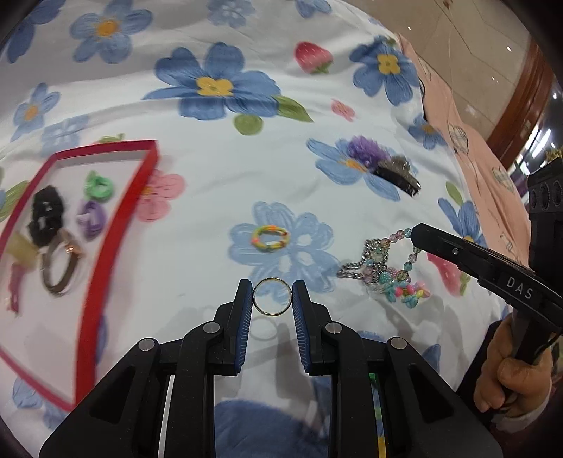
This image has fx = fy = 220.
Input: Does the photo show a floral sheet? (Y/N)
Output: Y
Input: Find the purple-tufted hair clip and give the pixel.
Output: [387, 165]
